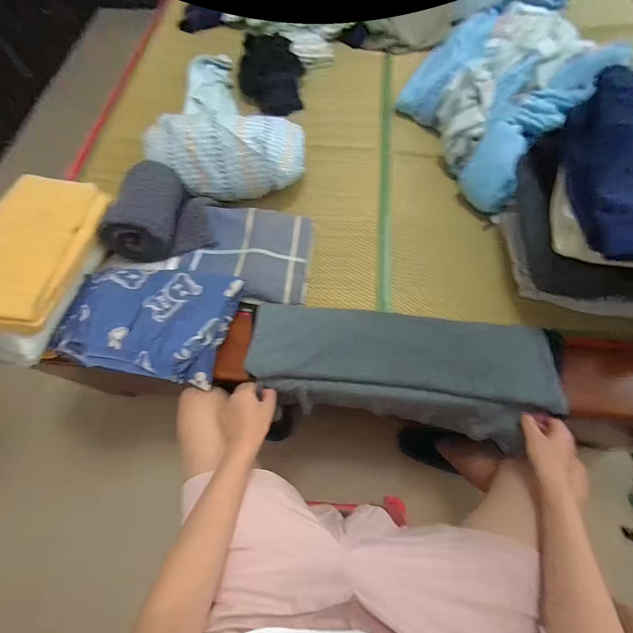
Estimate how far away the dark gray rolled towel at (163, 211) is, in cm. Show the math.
Edges: (97, 235), (212, 235)
True span ~ 22.7 cm
Span in the image = 212 - 97 = 115 px
Focal length ~ 340 px
Distance = focal length * true span / span in the image = 340 * 22.7 / 115 = 67.1 cm
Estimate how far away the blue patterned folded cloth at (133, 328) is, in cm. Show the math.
Edges: (70, 305), (227, 334)
True span ~ 27.4 cm
Span in the image = sqrt((227 - 70)**2 + (334 - 305)**2) = 160 px
Distance = focal length * true span / span in the image = 340 * 27.4 / 160 = 58.2 cm
